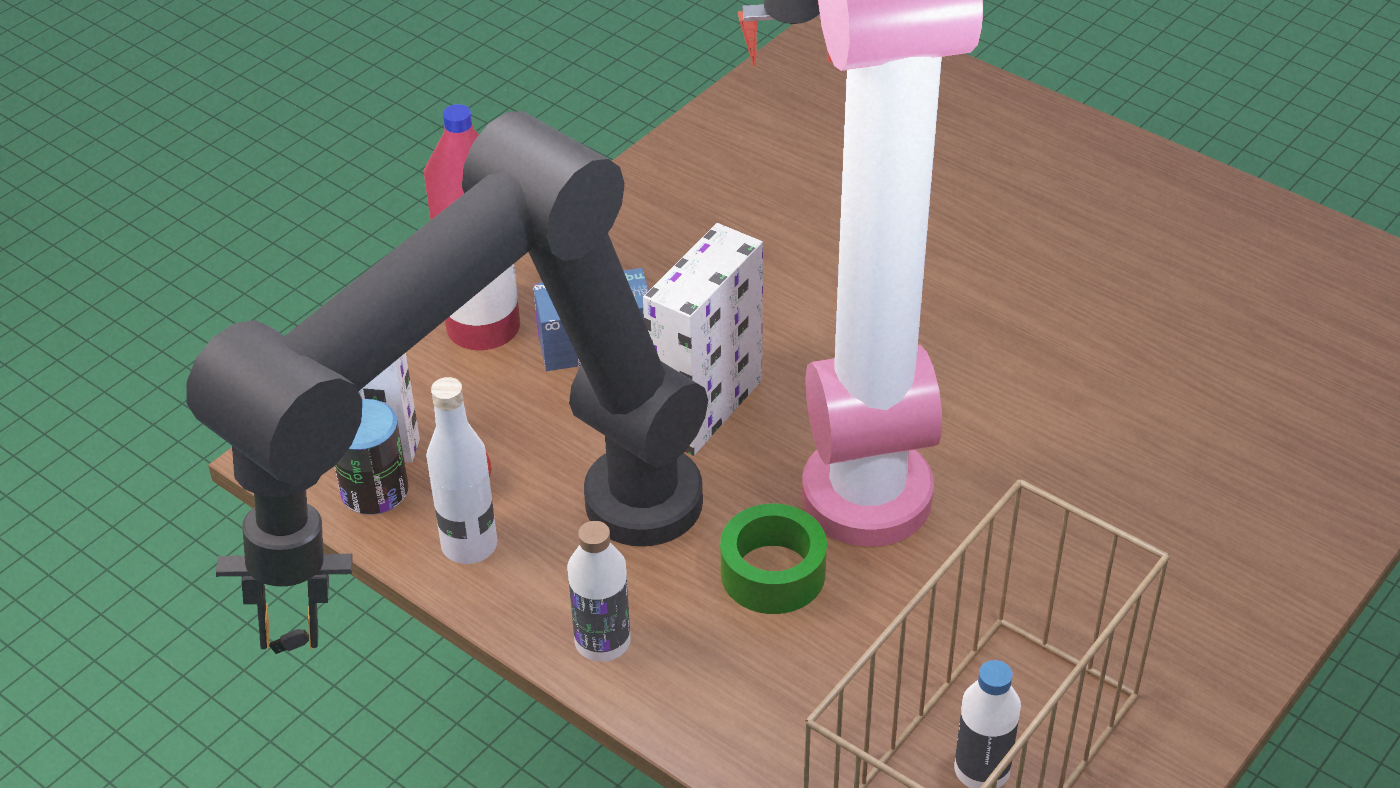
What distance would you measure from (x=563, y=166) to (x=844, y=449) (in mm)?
485

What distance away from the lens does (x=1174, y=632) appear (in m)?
2.04

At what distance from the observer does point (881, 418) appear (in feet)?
6.63

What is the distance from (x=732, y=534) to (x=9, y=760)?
1192mm

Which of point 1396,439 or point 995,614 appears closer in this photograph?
point 995,614

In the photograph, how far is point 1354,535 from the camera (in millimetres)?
2126

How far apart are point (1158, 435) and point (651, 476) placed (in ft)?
1.90

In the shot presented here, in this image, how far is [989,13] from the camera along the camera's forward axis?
153.67 inches

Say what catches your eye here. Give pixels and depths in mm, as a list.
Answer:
- bottle (459,479): 2026 mm

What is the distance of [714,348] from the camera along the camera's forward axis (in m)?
2.16

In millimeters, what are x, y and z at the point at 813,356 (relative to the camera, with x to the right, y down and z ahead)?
(132, -44, 2334)

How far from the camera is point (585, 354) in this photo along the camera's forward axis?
1932 mm

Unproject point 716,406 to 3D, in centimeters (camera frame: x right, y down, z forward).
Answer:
(1.8, 1.4, 222.4)

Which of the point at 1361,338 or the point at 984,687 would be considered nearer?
the point at 984,687

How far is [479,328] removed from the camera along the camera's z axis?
232.6 centimetres

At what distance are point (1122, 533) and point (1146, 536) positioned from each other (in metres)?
0.29

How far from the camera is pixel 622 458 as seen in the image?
207.7 cm

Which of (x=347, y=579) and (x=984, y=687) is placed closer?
(x=984, y=687)
